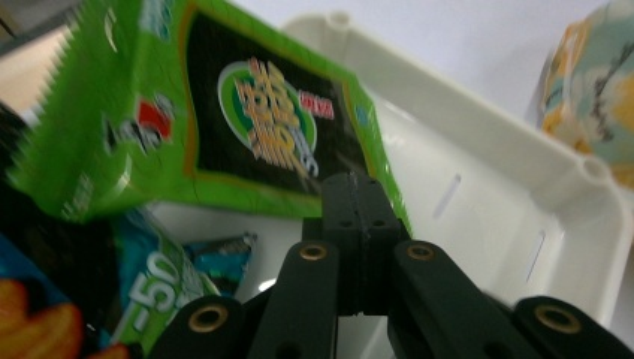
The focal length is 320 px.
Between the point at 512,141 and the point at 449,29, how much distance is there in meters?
0.133

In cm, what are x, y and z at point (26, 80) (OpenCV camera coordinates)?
(-19.2, -6.5, 21.3)

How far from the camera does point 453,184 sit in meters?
0.192

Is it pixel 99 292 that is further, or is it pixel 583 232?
pixel 583 232

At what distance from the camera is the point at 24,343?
6.7cm

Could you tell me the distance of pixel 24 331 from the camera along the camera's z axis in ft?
0.219

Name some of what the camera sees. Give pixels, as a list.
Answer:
- packet (247, 127)

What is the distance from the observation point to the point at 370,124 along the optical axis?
0.181m

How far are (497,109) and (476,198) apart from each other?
0.051 metres

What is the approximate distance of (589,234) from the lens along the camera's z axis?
0.164 metres

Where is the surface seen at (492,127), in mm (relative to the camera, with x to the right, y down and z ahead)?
(100, -29, 182)

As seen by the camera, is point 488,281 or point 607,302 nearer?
point 607,302

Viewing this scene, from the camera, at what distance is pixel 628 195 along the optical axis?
0.158 m

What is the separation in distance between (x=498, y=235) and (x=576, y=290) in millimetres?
41

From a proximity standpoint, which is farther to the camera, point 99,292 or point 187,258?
point 187,258

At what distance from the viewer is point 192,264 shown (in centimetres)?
11.4

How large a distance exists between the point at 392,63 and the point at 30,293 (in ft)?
0.622

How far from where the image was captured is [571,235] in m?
0.176
